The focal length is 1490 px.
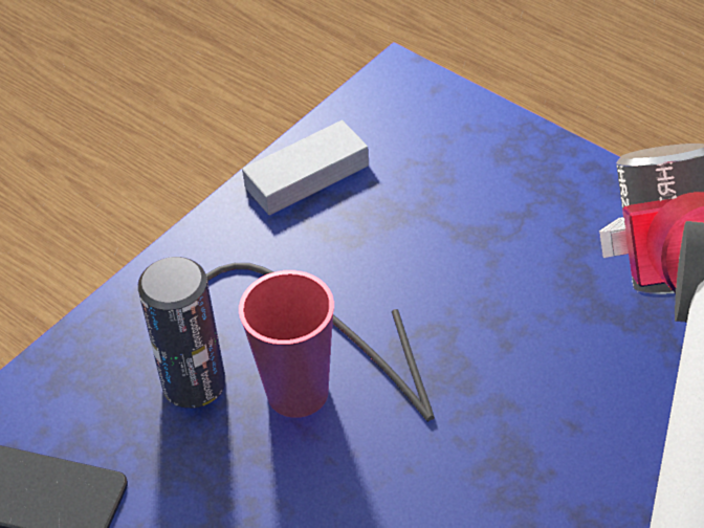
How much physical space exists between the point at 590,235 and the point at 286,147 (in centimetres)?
28.8

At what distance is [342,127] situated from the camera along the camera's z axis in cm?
138.6

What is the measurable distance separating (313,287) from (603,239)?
0.739 ft

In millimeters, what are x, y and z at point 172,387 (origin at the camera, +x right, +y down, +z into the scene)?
(-144, 98, 1192)

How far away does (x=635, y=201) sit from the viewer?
1.154 metres

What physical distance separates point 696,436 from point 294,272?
451 mm

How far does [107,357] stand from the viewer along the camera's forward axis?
4.110ft

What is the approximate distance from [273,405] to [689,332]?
0.430 meters

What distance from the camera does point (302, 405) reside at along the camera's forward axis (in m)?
1.188

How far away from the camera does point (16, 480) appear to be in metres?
1.166

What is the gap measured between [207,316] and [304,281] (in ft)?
0.262

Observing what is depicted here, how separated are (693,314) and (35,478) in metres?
0.550

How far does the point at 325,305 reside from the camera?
1156 mm

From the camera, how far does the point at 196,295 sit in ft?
3.673

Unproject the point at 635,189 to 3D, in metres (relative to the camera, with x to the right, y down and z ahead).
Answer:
(0.219, -0.058, 1.151)

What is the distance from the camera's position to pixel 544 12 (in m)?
2.677

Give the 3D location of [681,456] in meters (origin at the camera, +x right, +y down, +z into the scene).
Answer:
(0.169, 0.099, 0.767)

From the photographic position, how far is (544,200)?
4.417 feet
